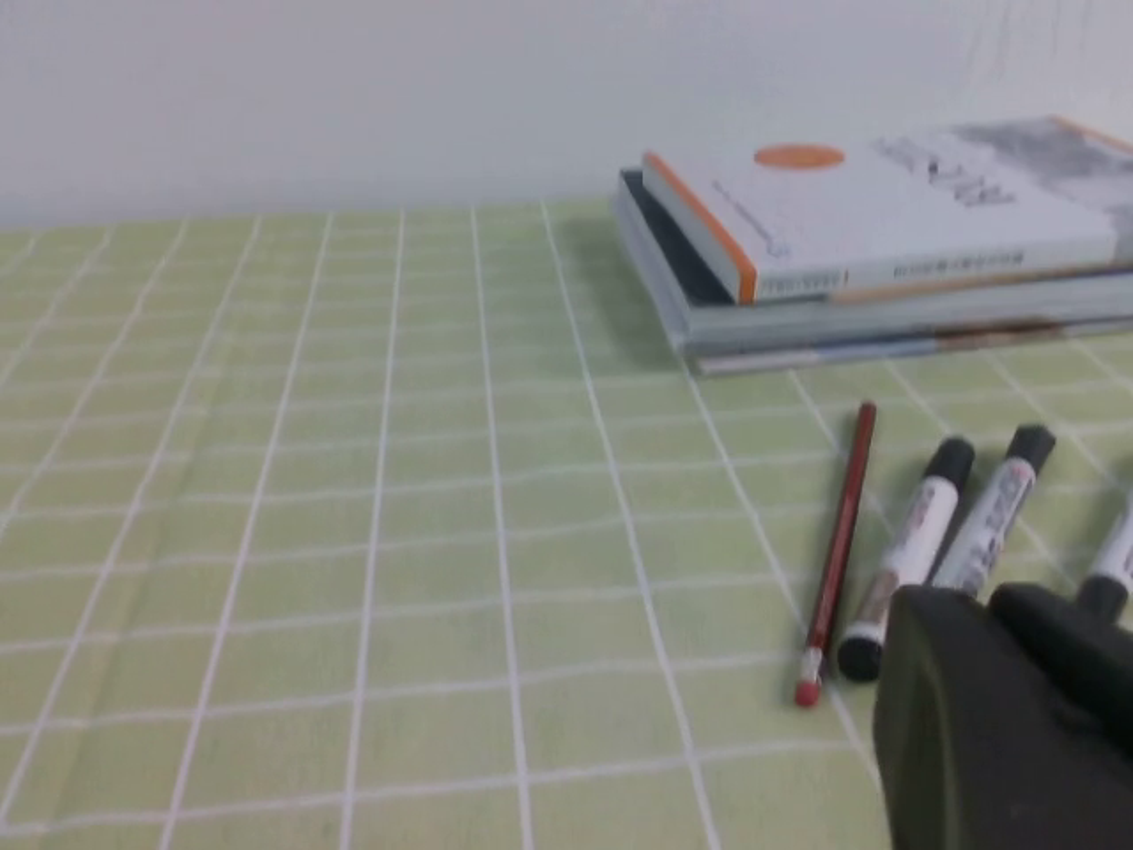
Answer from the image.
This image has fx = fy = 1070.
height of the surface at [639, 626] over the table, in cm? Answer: Its height is 0.0 centimetres.
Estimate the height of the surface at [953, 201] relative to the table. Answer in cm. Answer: Its height is 5.4 centimetres.
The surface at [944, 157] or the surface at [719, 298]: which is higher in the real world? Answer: It's the surface at [944, 157].
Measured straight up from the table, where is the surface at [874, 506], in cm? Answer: Its height is 0.0 centimetres.
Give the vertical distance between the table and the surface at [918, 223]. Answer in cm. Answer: Its height is 5.4 centimetres.
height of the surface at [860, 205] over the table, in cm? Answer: Its height is 5.4 centimetres.
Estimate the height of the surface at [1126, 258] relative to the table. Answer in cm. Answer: It's 3.9 centimetres up.
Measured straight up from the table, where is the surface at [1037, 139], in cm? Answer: It's 5.4 centimetres up.
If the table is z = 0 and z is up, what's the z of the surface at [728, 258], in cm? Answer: Its height is 5.2 centimetres.
